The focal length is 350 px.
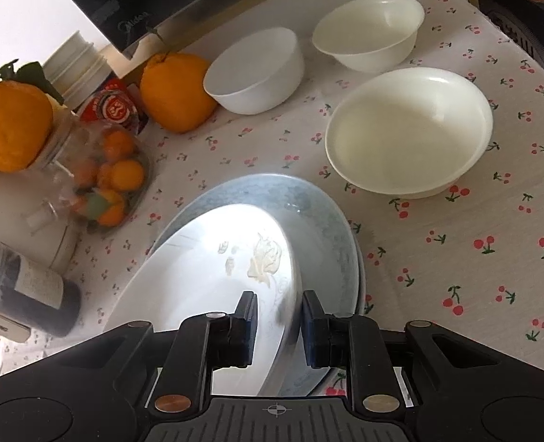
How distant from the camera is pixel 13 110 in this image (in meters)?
0.26

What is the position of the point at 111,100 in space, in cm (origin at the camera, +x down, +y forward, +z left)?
(-14.8, 39.4, 20.0)

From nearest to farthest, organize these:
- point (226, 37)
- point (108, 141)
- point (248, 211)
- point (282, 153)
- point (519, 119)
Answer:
point (248, 211) < point (519, 119) < point (282, 153) < point (108, 141) < point (226, 37)

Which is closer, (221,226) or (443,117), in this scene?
(221,226)

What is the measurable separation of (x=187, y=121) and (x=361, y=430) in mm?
377

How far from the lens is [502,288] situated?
0.17 m

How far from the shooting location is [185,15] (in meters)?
0.42

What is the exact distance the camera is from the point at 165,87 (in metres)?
0.35

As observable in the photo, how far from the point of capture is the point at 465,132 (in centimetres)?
20.7

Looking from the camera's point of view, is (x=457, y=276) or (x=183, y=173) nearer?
(x=457, y=276)

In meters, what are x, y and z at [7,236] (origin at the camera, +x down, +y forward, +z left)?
(0.019, 0.318, 0.296)

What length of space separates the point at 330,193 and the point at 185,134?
0.22m

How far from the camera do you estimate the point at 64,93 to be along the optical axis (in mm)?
352

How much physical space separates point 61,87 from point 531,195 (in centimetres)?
46.8

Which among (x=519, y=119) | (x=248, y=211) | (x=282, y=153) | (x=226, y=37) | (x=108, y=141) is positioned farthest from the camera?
(x=226, y=37)

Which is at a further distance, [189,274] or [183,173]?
[183,173]

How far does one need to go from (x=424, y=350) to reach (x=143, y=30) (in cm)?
40.5

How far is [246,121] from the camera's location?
362 millimetres

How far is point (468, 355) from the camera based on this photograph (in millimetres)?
70

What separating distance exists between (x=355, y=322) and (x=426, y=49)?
31.1 cm

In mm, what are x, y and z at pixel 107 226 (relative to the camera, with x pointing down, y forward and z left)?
(6, 372, 185)

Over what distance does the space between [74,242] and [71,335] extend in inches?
5.02

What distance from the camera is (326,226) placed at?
0.701 ft
